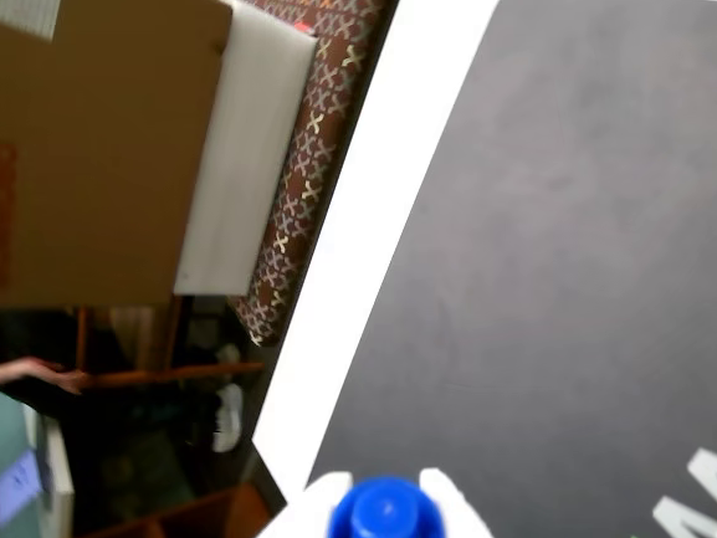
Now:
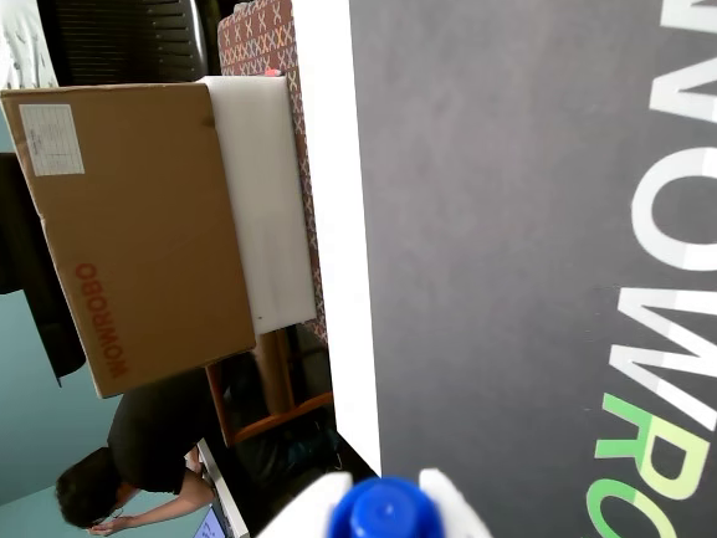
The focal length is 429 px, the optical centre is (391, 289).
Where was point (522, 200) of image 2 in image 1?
[619, 313]
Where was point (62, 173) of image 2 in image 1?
[25, 28]
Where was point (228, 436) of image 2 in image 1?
[79, 377]
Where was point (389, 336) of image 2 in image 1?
[372, 372]
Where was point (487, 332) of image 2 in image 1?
[509, 422]
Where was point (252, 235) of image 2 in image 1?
[214, 185]
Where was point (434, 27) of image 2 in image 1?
[586, 97]
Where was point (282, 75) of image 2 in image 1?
[314, 36]
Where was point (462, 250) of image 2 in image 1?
[516, 328]
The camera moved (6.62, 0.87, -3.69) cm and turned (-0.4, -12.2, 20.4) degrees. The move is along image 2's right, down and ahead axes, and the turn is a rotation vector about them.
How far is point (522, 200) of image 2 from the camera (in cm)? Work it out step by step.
In image 1: (619, 313)
Lens distortion: small
Corrected for the turn = (619, 313) rotated by (0.4, 12.2, -20.4) degrees = (744, 202)
Disparity in x = 744 − 522 = 222 px
Pixels from centre = 744 − 391 = 353 px
Depth = (focal length × move right − pixels from centre × move ahead) / disparity = (429 × 6.62 − 353 × (-3.69)) / 222 = (2839.98 − (-1302.57)) / 222 = 4142.55 / 222 = 18.7 cm
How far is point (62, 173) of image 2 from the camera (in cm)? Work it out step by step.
In image 1: (25, 28)
Lens distortion: too large to triangulate
Estimated depth ≈ 51.2 cm
